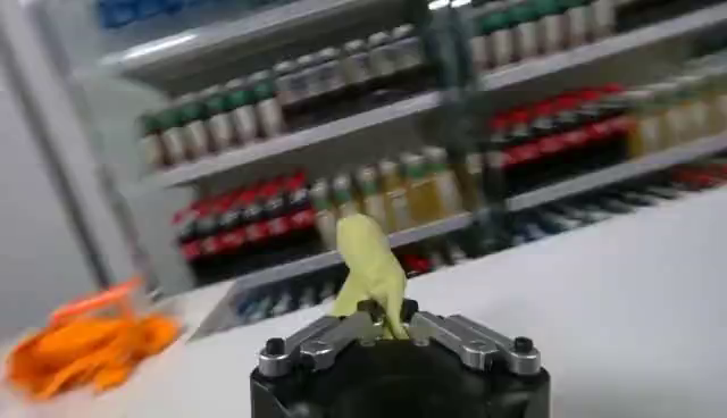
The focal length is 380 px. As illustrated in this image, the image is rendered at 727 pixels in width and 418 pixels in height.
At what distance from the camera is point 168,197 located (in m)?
1.492

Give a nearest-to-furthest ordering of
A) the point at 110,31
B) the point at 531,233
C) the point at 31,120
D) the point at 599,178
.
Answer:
the point at 599,178 < the point at 531,233 < the point at 110,31 < the point at 31,120

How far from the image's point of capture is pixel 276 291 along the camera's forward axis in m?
1.307

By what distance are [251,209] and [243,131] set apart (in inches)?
9.12

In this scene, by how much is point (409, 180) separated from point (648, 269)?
742 mm

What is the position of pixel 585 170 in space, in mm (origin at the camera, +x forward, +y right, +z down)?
(1115, 661, -128)

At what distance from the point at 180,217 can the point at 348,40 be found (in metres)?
0.813

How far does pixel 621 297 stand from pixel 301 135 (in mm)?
869

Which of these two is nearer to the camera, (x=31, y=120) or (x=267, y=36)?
(x=267, y=36)

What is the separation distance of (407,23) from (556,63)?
0.480 meters

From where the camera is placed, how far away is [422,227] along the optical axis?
110.3cm

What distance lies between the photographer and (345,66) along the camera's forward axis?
3.566ft

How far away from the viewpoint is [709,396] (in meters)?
0.263

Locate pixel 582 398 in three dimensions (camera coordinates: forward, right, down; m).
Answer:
(0.290, 0.170, 0.144)

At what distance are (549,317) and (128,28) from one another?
164.7cm

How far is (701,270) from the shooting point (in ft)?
1.334

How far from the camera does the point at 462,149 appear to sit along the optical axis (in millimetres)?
1027

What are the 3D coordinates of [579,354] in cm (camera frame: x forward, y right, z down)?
(33.7, 19.5, 12.8)

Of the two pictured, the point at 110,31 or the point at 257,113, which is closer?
the point at 257,113

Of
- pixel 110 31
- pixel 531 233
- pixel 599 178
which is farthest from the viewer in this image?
pixel 110 31

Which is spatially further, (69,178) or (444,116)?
(69,178)

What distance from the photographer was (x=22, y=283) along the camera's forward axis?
173.4 centimetres

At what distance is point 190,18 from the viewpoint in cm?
136.0
